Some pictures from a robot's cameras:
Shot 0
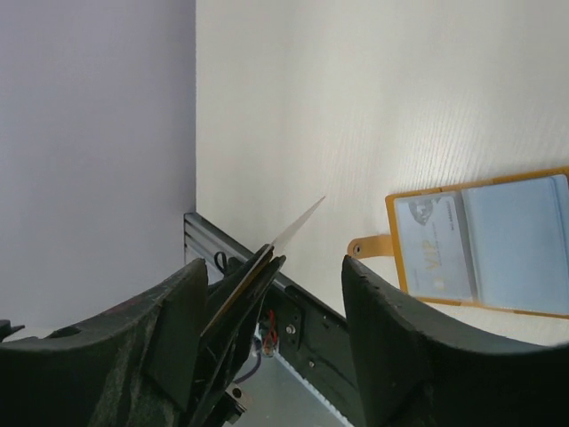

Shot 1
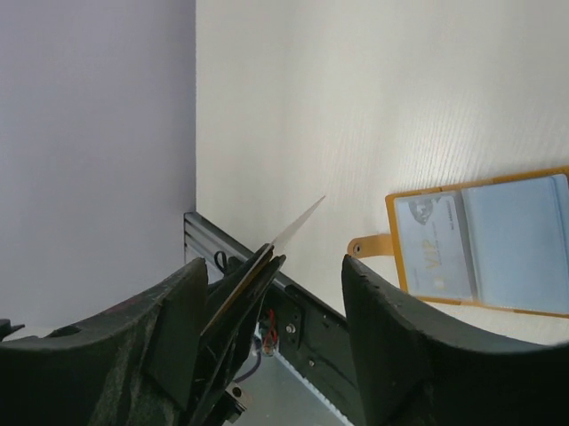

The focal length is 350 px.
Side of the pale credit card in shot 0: right.
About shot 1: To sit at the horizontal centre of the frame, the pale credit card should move left.
